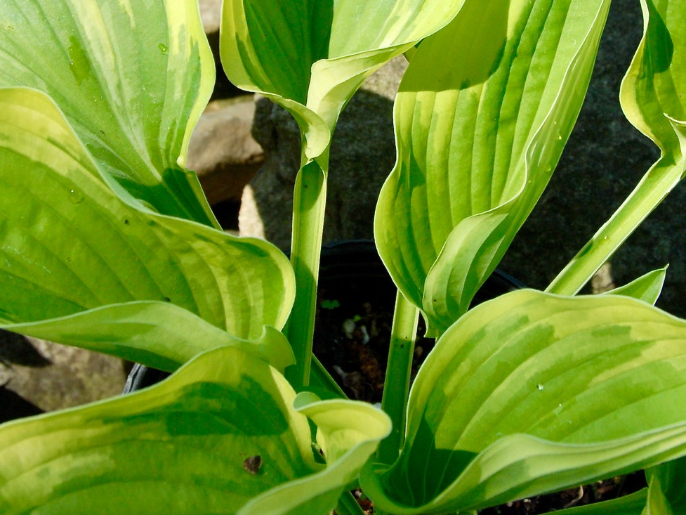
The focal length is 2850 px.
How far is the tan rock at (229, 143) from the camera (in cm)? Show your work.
Endpoints: (224, 99), (224, 200)
Real size ≈ 4.1 cm
Size in pixels = 200 − 99 = 101 px
Distance = focal length × real size / size in pixels = 2850 × 4.1 / 101 = 115.7 cm
